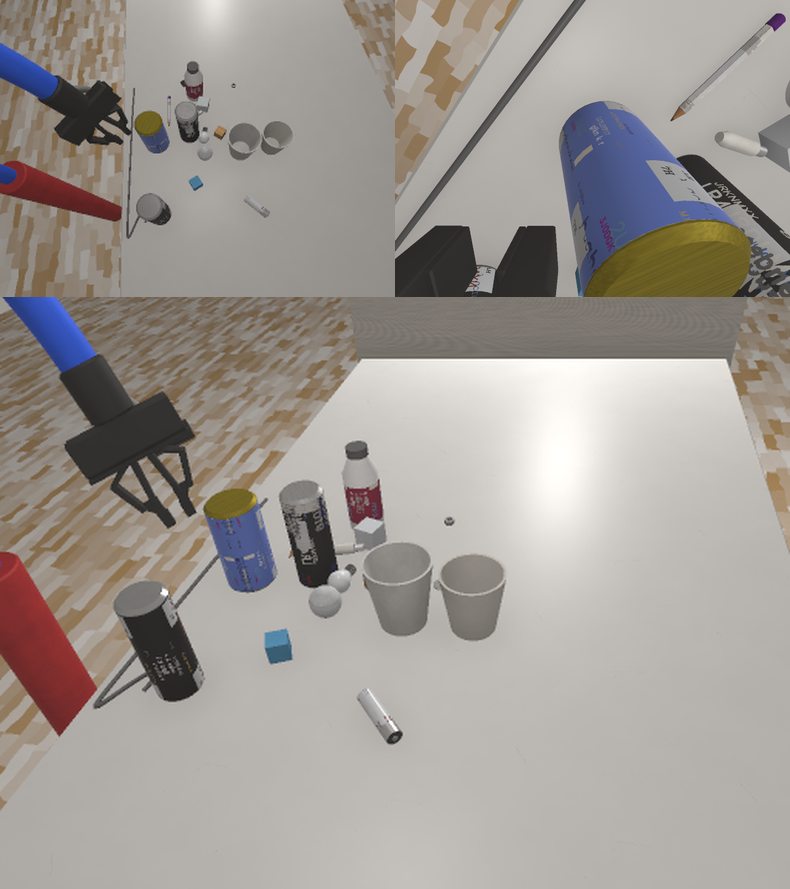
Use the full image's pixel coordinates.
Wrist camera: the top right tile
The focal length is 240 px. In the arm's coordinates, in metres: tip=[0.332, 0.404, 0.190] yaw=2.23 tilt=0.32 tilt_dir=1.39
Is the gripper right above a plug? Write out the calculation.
Plug: pixel (740, 144)
Spot straight below the gripper: (518, 121)
Error right in the picture ≈ 0.177 m
Error up in the picture ≈ -0.034 m
Picture right, in the arm's axes = (cos(yaw), sin(yaw)) = (cos(2.23), sin(2.23)) = (-0.612, 0.790)
Picture up, in the arm's axes = (-sin(yaw), cos(yaw)) = (-0.790, -0.612)
Move = error right * picture right + error up * picture up = 0.177 * (-0.612, 0.790) + (-0.034) * (-0.790, -0.612) = (-0.081, 0.161) m
Goal = tip + move = (0.332, 0.404) + (-0.081, 0.161) = (0.251, 0.565) m
Length of the move = sqrt((-0.081)^2 + 0.161^2) = 0.180 m
Lined up (within 0.02 m)? 0.180 >= 0.02, so no
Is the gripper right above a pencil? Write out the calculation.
Pencil: pixel (730, 64)
Spot straight below the gripper: (518, 121)
Error right in the picture ≈ 0.154 m
Error up in the picture ≈ 0.032 m
Picture right, in the arm's axes = (cos(yaw), sin(yaw)) = (cos(2.23), sin(2.23)) = (-0.612, 0.790)
Picture up, in the arm's axes = (-sin(yaw), cos(yaw)) = (-0.790, -0.612)
Move = error right * picture right + error up * picture up = 0.154 * (-0.612, 0.790) + 0.032 * (-0.790, -0.612) = (-0.120, 0.102) m
Goal = tip + move = (0.332, 0.404) + (-0.120, 0.102) = (0.212, 0.506) m
Length of the move = sqrt((-0.120)^2 + 0.102^2) = 0.157 m
Lined up (within 0.02 m)? 0.157 >= 0.02, so no
